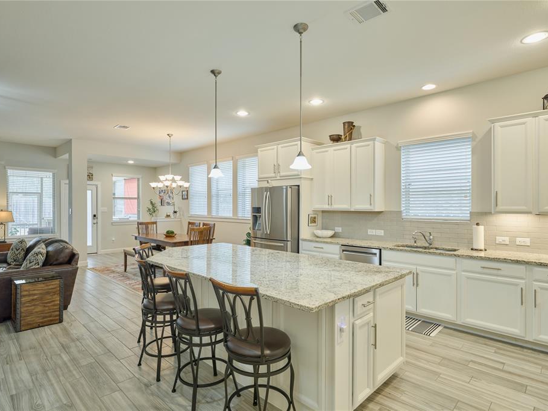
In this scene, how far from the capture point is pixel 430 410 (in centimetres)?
221

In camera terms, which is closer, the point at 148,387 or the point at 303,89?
the point at 148,387

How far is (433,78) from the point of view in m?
3.71

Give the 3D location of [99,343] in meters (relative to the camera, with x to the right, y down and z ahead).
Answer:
(-1.80, 1.42, 3.14)

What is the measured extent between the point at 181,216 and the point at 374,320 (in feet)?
24.0

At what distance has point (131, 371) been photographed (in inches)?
104

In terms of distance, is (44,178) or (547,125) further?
(44,178)

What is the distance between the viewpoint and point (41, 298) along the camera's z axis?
3528 mm

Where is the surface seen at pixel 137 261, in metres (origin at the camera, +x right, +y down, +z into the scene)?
(-1.25, 0.51, 2.79)

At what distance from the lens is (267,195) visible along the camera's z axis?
5188 mm

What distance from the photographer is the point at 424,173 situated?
4.30 m

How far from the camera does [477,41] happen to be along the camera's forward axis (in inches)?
115

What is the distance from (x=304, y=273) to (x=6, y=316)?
151 inches

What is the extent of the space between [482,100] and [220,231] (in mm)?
5474

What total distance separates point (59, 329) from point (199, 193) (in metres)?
4.97

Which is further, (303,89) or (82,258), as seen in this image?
(82,258)

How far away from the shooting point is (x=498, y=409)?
2.24 meters

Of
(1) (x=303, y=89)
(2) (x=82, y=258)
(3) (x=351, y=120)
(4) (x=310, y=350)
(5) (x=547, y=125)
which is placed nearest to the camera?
(4) (x=310, y=350)

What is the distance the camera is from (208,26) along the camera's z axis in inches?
102

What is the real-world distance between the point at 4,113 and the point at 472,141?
6.83m

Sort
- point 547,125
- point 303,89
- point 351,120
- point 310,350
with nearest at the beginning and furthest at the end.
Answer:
1. point 310,350
2. point 547,125
3. point 303,89
4. point 351,120

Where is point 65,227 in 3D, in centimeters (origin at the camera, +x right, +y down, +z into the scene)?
(-547, 58, 798)

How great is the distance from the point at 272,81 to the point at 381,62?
4.04 feet
